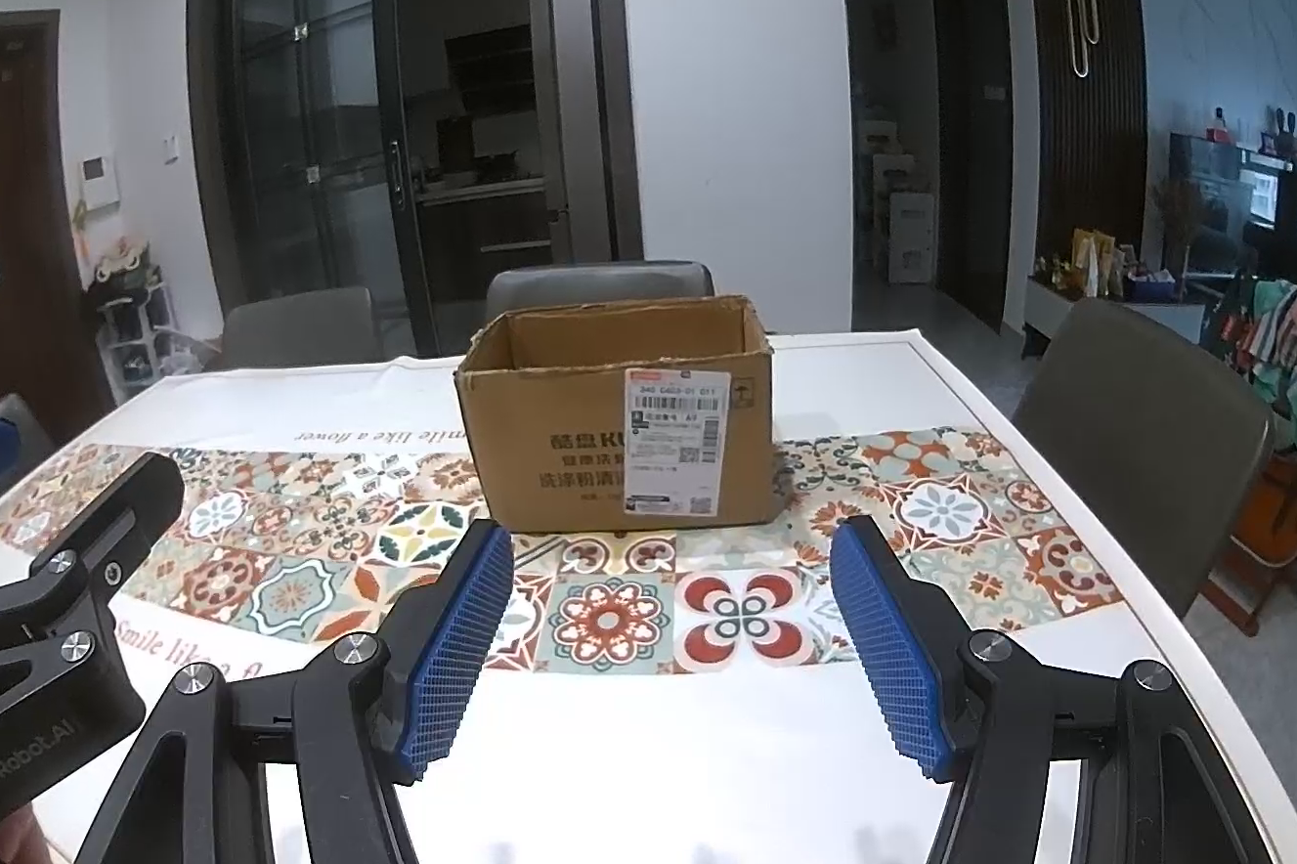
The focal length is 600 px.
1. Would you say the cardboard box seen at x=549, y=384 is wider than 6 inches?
Yes
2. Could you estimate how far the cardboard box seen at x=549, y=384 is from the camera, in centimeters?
41.9
